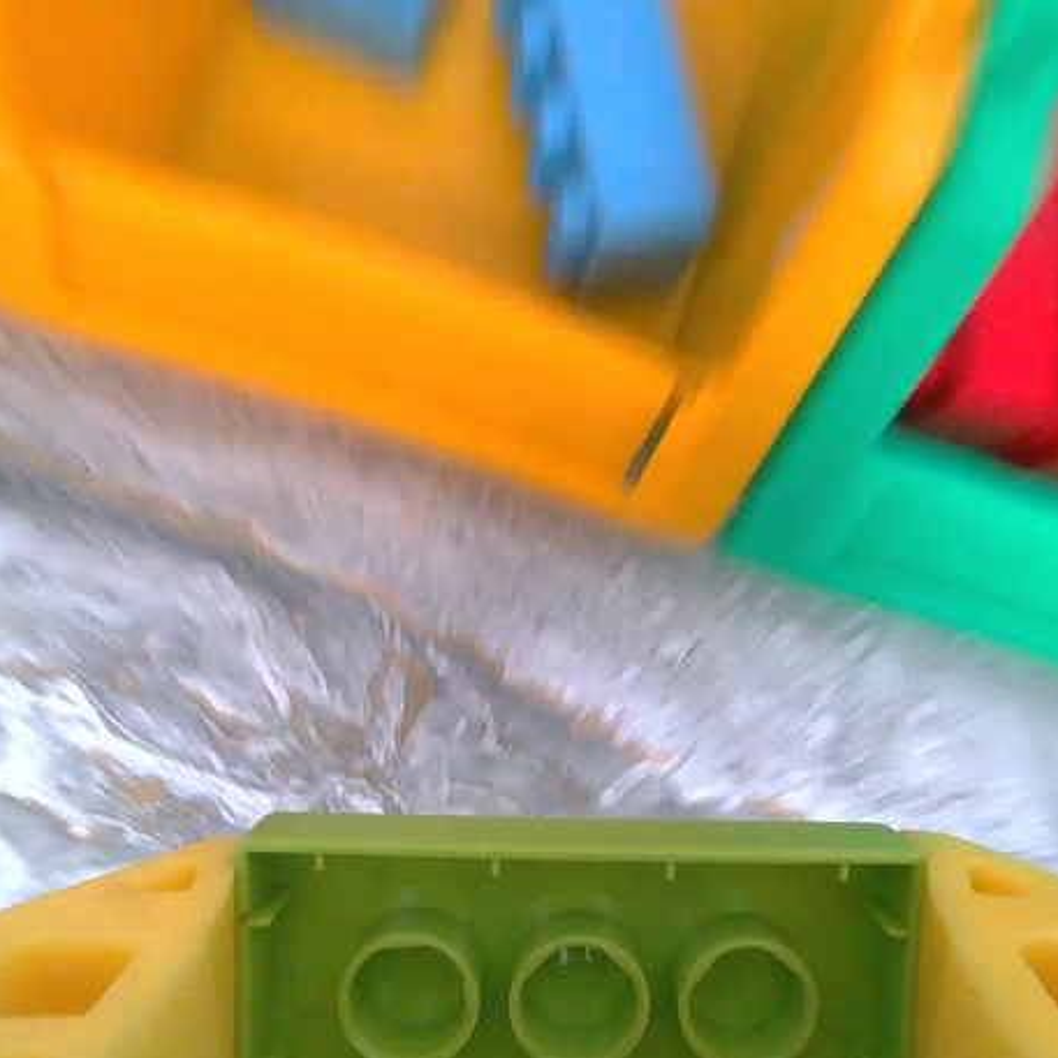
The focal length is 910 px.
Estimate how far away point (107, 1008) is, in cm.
6.2
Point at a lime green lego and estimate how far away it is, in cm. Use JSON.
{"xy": [438, 961], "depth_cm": 8.1}
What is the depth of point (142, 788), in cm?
15.8
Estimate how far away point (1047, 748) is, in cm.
18.1
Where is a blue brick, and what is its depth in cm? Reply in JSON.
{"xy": [603, 98], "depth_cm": 14.4}
